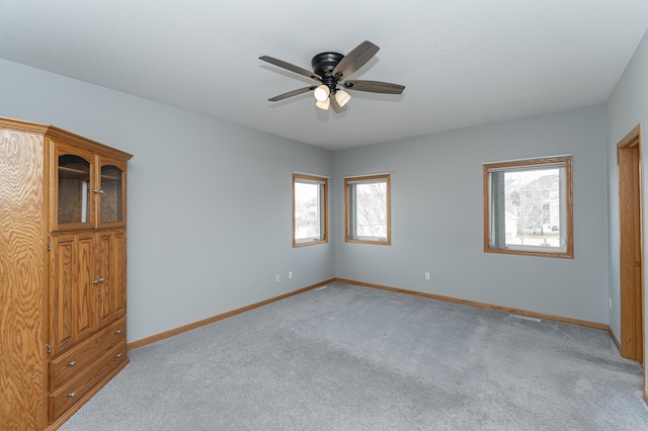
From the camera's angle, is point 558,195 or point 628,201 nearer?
point 628,201

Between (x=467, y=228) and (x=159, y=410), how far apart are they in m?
4.19

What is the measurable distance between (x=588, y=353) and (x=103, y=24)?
15.9 ft

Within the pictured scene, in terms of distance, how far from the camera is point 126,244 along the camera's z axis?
2.75 metres

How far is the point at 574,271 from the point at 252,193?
432cm

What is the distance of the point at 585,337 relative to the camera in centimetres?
318

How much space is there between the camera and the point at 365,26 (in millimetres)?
1917

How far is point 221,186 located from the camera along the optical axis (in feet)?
12.6

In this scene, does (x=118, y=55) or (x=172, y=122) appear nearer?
(x=118, y=55)

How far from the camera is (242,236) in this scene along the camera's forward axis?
163 inches

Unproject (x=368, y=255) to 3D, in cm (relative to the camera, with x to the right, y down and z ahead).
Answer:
(82, 74, 539)

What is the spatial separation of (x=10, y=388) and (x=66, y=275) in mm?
698

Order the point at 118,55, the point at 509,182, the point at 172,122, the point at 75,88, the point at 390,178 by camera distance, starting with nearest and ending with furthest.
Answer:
the point at 118,55, the point at 75,88, the point at 172,122, the point at 509,182, the point at 390,178

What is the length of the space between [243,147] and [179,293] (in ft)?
6.90

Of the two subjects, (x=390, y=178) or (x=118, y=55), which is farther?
(x=390, y=178)

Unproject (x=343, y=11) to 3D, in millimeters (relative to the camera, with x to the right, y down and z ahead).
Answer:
(121, -1248, 1775)

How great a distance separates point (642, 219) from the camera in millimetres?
2213

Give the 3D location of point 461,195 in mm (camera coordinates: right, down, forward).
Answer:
(2078, -299, 4395)

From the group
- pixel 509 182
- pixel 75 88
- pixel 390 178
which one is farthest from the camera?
pixel 390 178

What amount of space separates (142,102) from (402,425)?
376 centimetres

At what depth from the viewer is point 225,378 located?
2.42 metres

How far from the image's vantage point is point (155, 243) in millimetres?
3209

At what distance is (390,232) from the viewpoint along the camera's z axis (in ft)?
16.8
